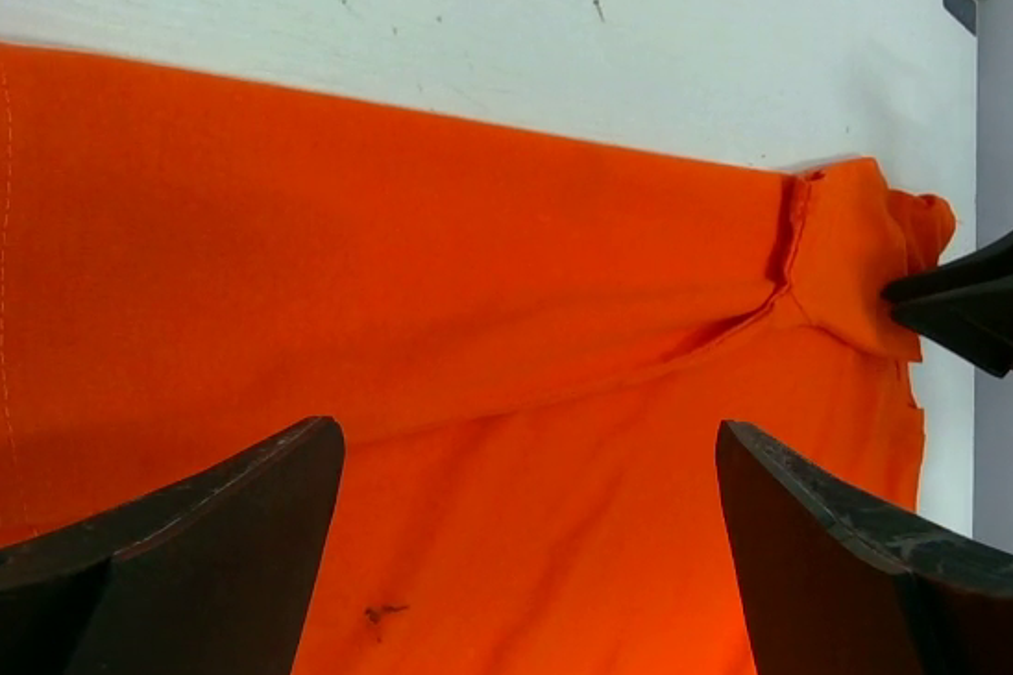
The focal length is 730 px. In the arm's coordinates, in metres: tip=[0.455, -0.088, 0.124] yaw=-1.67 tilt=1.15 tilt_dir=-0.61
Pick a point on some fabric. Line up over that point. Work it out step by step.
Fabric: at (531, 319)
Where the gripper would land: (299, 419)
Error right in the picture ≈ 0.090 m
Error up in the picture ≈ 0.035 m
Picture right, in the arm's axes = (cos(yaw), sin(yaw)) = (cos(-1.67), sin(-1.67)) = (-0.099, -0.995)
Picture up, in the arm's axes = (-sin(yaw), cos(yaw)) = (0.995, -0.099)
Move = error right × picture right + error up × picture up = 0.090 × (-0.099, -0.995) + 0.035 × (0.995, -0.099) = (0.026, -0.093) m
New position = tip + move = (0.455, -0.088) + (0.026, -0.093) = (0.481, -0.181) m
Distance to move = √(0.026² + (-0.093)²) = 0.097 m
Lined up already (within 0.02 m)? 0.097 ≥ 0.02, so no
